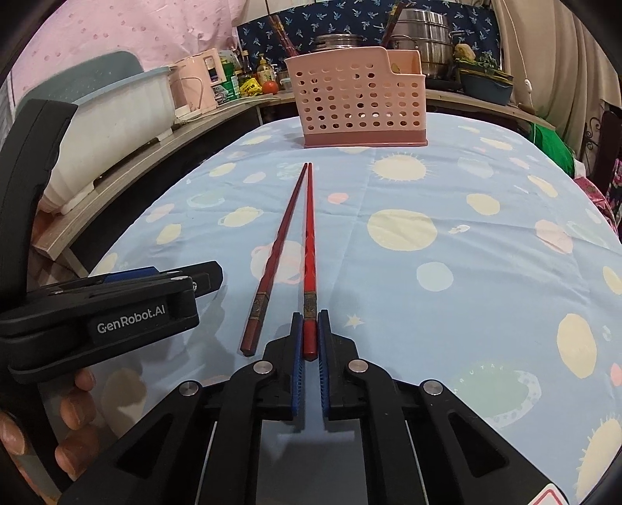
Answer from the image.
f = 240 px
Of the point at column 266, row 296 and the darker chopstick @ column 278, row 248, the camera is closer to the point at column 266, row 296.
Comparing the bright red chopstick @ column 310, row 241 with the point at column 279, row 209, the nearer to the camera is the bright red chopstick @ column 310, row 241.
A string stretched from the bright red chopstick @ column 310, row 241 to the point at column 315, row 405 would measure 4 in.
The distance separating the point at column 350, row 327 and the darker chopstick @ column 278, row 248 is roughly 3 in.
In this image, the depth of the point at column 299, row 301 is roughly 6 in.
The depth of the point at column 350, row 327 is 5 in.
